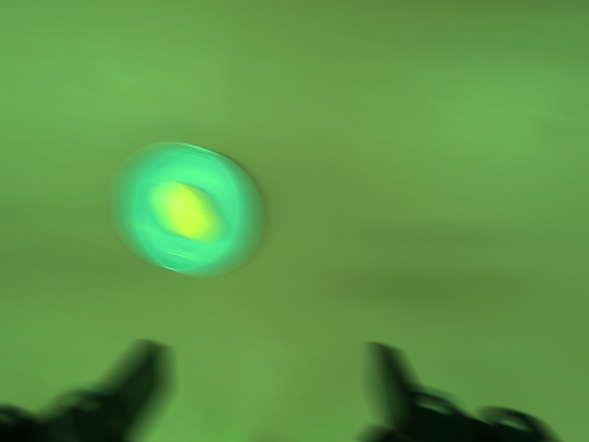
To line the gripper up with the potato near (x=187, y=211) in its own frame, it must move 3.5 cm up.
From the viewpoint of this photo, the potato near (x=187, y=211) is 51.4 cm away.
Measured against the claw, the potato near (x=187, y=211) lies left.
